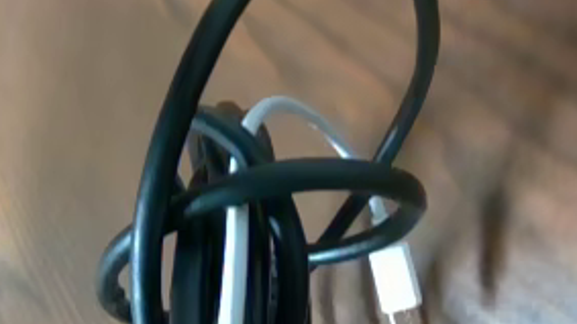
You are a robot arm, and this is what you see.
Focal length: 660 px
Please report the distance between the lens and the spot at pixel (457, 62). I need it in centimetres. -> Around 20.2 cm.
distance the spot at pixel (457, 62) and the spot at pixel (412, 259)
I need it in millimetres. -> Roughly 58 mm.
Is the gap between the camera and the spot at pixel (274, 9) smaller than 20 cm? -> No.
